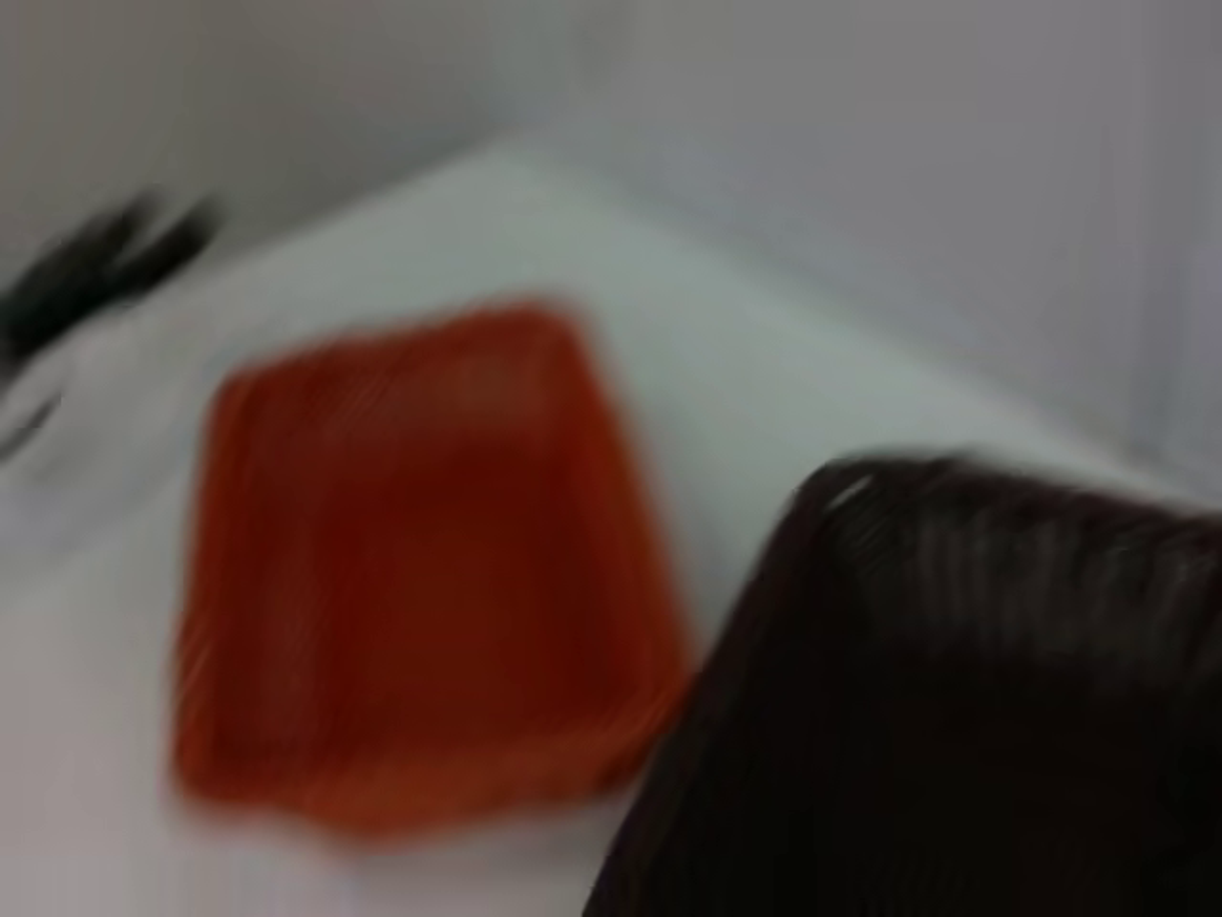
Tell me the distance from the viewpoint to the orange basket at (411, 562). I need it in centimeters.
Roughly 61.9 cm from the viewpoint.
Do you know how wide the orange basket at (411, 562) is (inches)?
That'd be about 8.4 in.
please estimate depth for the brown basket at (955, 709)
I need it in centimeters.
Depth: 49.9 cm.
